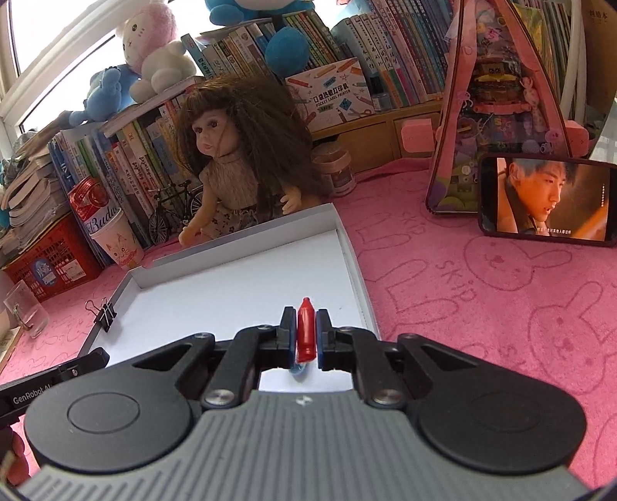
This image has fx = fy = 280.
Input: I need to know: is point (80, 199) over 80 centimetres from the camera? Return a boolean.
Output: False
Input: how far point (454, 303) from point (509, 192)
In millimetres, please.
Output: Around 124 millimetres, point to point.
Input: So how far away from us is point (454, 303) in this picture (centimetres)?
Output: 19.9 centimetres.
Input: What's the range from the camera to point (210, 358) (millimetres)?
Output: 81 millimetres, roughly.
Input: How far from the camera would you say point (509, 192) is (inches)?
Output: The camera is 8.6 inches from point (509, 192).
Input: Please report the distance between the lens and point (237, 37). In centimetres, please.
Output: 38.9 centimetres.
